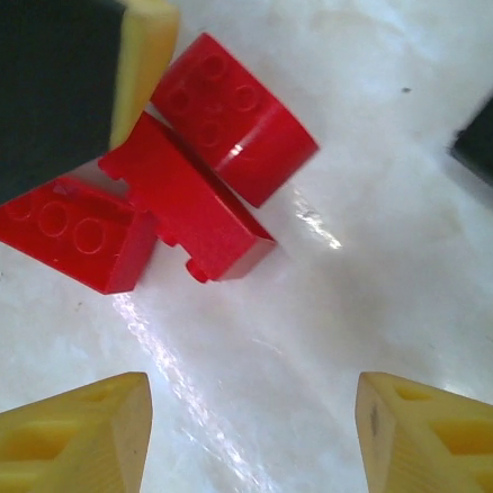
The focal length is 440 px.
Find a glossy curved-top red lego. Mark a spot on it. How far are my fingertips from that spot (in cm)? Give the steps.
Where the fingertips would meet: at (254, 394), depth ≈ 9.3 cm
Glossy curved-top red lego: at (230, 118), depth ≈ 14.6 cm
Forward = object depth − fingertip depth = 14.6 − 9.3 = 5.3 cm
Right of the fingertips ≈ -0.8 cm
Down from the fingertips ≈ -7.1 cm
Total distance = √(forward² + right² + down²) = √(5.3² + (-0.8)² + (-7.1)²) = 8.9 cm
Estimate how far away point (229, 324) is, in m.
0.16
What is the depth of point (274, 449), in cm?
15.5
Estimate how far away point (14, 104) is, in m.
0.08
